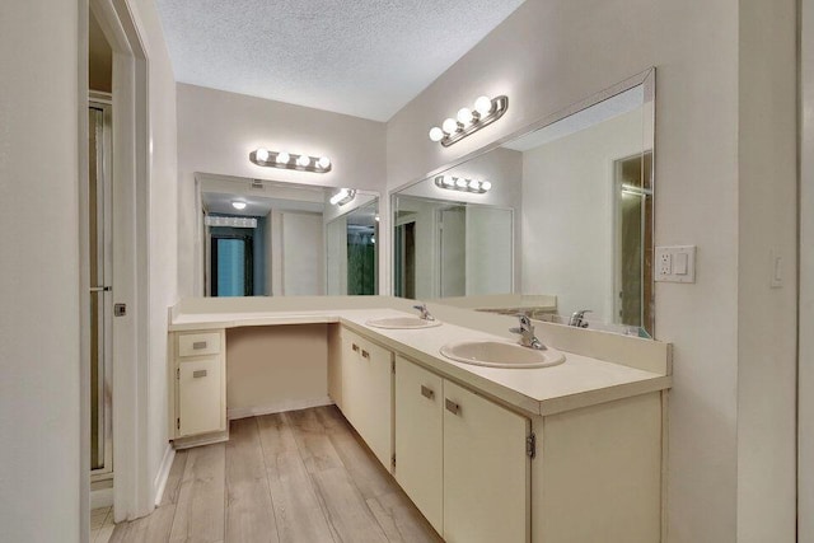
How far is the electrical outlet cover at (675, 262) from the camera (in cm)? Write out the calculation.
Endpoints: (654, 264), (695, 264)
True size ≈ 12.6 cm
Apparent size = 695 - 654 = 41 px
Focal length ≈ 370 px
Distance from the camera = focal length * true size / apparent size = 370 * 12.6 / 41 = 113.7 cm
